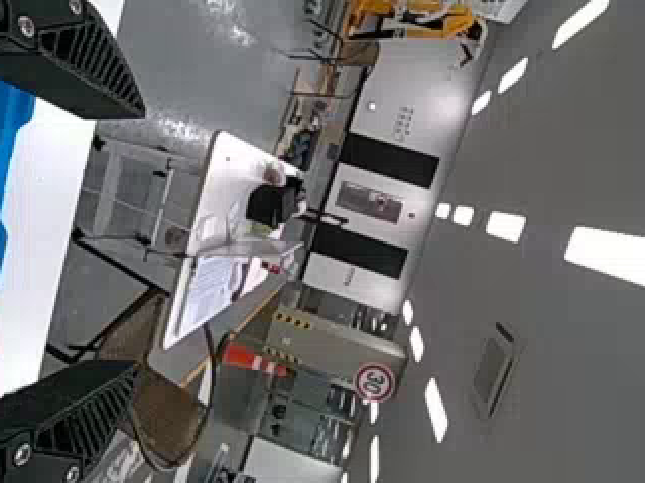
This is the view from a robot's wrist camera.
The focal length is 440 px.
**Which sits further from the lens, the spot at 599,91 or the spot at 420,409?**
The spot at 420,409

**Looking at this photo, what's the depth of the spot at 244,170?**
4.5 feet

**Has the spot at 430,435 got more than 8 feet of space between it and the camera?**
Yes

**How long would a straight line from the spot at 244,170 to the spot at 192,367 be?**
11.5 feet

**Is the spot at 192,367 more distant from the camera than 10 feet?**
Yes

